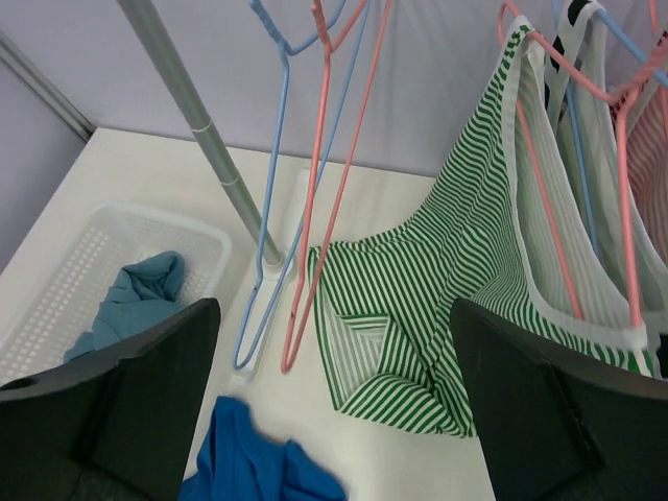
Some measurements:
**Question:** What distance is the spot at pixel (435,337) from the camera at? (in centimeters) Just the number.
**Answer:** 56.8

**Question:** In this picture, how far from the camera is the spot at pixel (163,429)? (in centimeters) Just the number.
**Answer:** 10.3

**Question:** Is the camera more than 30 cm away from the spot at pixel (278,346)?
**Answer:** yes

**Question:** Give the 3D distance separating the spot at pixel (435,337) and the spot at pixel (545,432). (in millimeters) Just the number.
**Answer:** 499

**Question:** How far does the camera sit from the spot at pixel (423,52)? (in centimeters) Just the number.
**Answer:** 49.5

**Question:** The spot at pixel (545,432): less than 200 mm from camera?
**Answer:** yes

